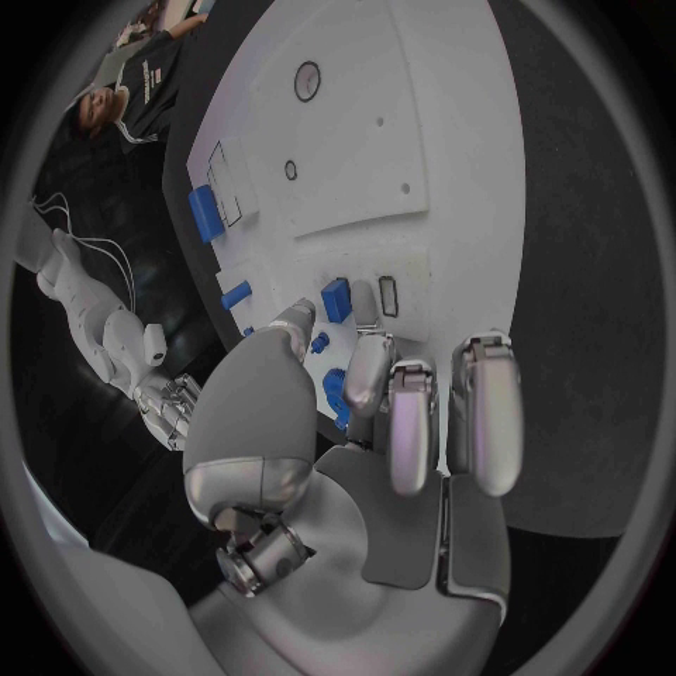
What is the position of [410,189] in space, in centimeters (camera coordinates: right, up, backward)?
(3.5, 6.1, -8.0)

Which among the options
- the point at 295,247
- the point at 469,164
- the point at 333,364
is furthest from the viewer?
the point at 333,364

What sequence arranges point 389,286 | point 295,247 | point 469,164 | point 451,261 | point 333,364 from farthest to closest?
point 333,364, point 295,247, point 389,286, point 451,261, point 469,164

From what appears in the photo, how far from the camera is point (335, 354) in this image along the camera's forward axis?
0.618 feet

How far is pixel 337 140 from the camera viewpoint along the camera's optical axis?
86mm

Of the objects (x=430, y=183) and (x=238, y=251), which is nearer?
(x=430, y=183)

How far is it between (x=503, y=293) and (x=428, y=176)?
0.208ft

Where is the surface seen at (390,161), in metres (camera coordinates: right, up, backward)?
(0.025, 0.073, -0.078)

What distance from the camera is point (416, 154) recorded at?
2.74 inches

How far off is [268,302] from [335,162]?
0.483 feet

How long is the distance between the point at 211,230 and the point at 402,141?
22.3cm

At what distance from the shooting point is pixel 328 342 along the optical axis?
0.608ft

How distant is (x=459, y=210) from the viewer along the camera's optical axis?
7.6 centimetres

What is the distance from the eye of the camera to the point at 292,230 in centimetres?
13.6

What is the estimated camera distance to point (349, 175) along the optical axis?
93 millimetres

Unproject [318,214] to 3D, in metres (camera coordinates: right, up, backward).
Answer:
(-0.014, 0.068, -0.117)

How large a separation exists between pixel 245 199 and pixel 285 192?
0.052 metres

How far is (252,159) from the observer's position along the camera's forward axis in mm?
131

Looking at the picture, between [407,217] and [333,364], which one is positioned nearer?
[407,217]

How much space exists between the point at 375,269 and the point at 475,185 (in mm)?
69

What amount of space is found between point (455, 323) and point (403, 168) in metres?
0.077

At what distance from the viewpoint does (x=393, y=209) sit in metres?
0.089

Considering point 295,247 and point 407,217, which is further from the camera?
point 295,247
